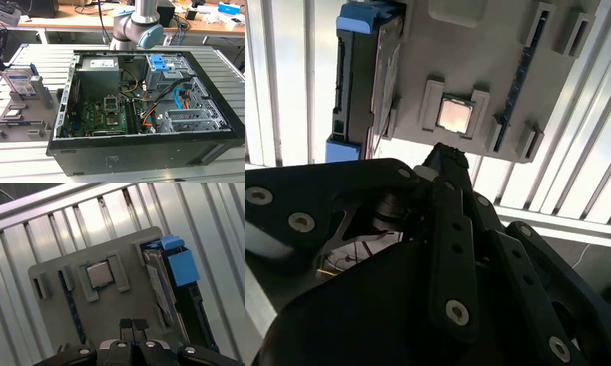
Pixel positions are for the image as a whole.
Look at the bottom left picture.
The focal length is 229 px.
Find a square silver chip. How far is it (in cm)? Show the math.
Position in the image: (100, 274)
Edges: (96, 263), (103, 285)
Size in pixels = sqrt((103 - 96)^2 + (285 - 263)^2) = 23 px
Real size ≈ 3.2 cm
Distance from the camera = focal length * real size / size in pixels = 229 * 3.2 / 23 = 31.9 cm
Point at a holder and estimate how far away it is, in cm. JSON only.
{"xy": [124, 250], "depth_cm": 33.7}
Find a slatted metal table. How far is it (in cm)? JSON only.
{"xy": [233, 216], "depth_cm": 35.3}
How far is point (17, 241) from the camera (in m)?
0.346
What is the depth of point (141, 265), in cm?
33.6
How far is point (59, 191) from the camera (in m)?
0.348
